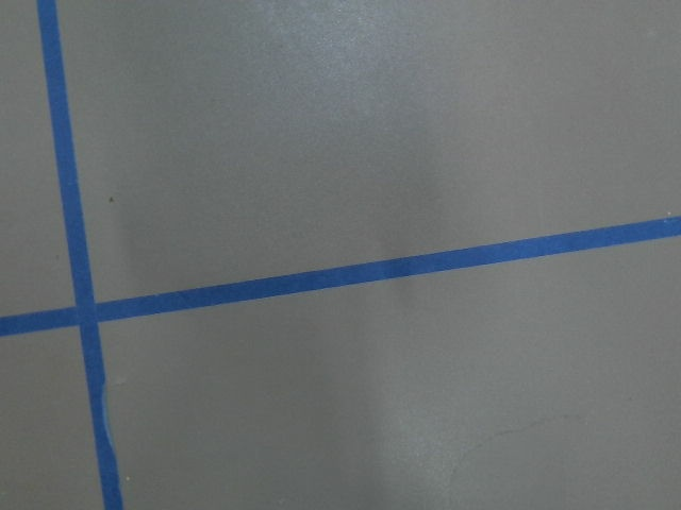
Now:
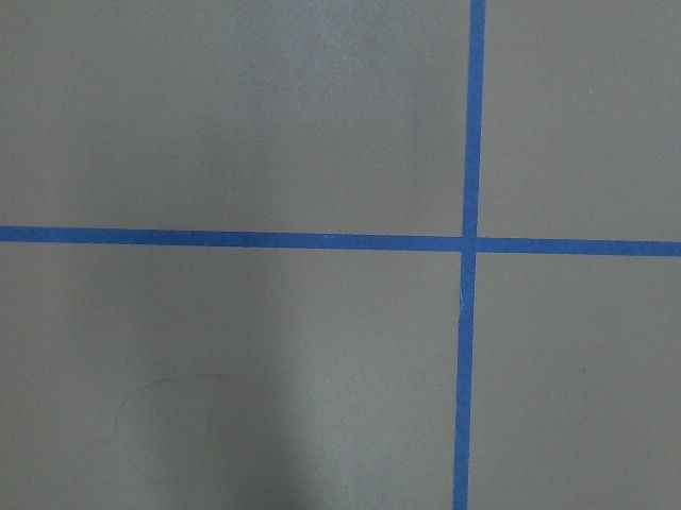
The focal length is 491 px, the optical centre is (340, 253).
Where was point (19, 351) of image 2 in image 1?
[309, 426]
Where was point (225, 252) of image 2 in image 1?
[535, 263]
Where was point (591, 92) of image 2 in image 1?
out of view
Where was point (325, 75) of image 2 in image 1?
[618, 29]
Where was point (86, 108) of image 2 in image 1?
[342, 119]
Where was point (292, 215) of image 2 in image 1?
[608, 203]
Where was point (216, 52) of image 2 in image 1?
[485, 24]
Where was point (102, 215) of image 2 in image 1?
[382, 243]
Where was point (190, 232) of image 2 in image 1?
[491, 245]
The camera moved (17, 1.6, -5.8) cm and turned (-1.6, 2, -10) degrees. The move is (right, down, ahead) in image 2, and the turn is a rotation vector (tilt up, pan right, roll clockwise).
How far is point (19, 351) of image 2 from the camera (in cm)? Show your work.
Match in image 1: (309, 426)
Lens distortion: small
Without the rotation = (309, 426) rotated by (1.6, -2, 10) degrees = (264, 402)
Parallax in x = 264 - 19 = 245 px
Pixels from centre = 264 - 340 = -76 px
Depth = (focal length * move right - pixels from centre * move ahead) / parallax = (491 * 17 - (-76) * (-5.8)) / 245 = (8347 - 440.8) / 245 = 7906.2 / 245 = 32.3 cm
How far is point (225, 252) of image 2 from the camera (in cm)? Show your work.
Match in image 1: (535, 263)
Lens distortion: small
Without the rotation = (535, 263) rotated by (1.6, -2, 10) degrees = (512, 281)
Parallax in x = 512 - 225 = 287 px
Pixels from centre = 512 - 340 = 172 px
Depth = (focal length * move right - pixels from centre * move ahead) / parallax = (491 * 17 - 172 * (-5.8)) / 287 = (8347 - (-997.6)) / 287 = 9344.6 / 287 = 32.6 cm
